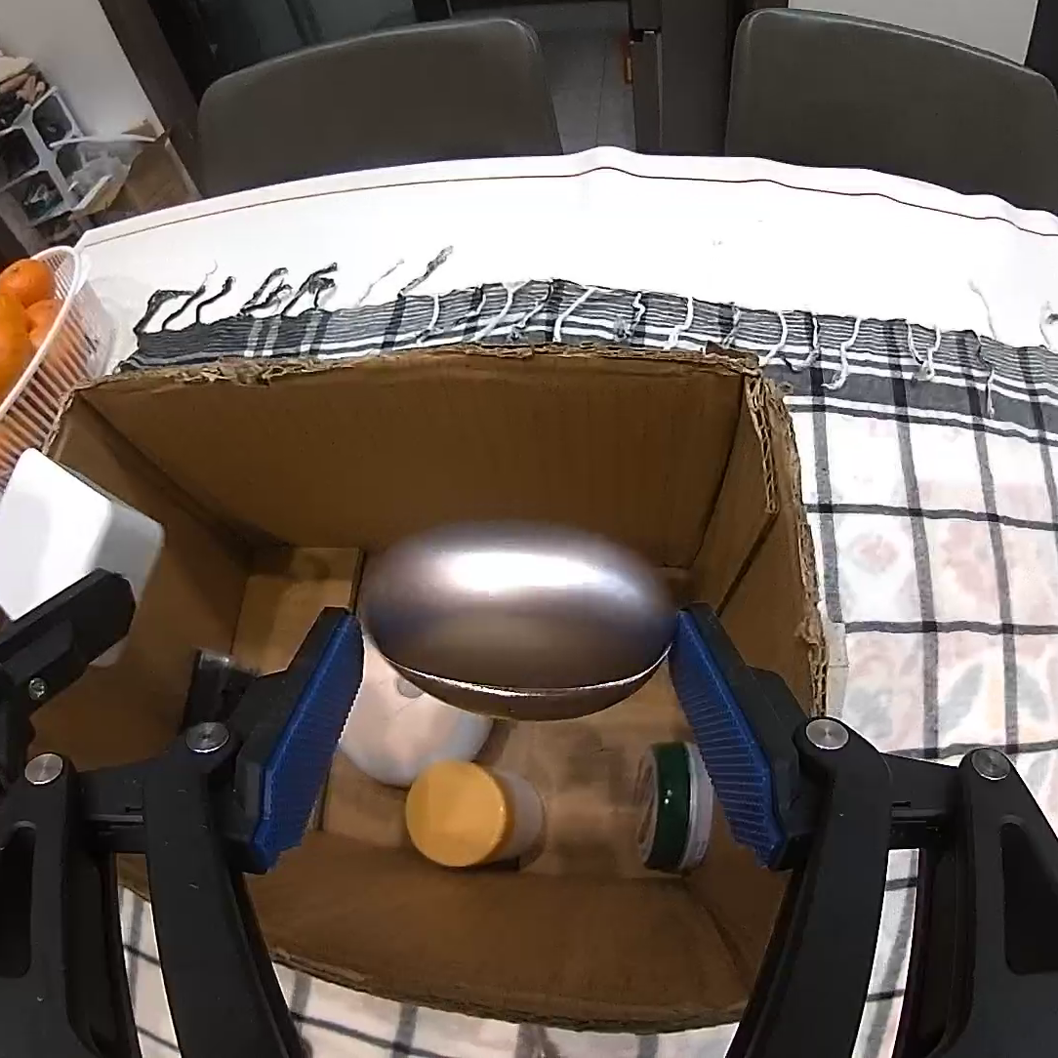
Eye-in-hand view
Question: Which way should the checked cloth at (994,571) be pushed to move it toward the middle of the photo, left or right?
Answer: Left

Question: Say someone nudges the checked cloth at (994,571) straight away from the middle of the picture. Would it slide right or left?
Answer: Right

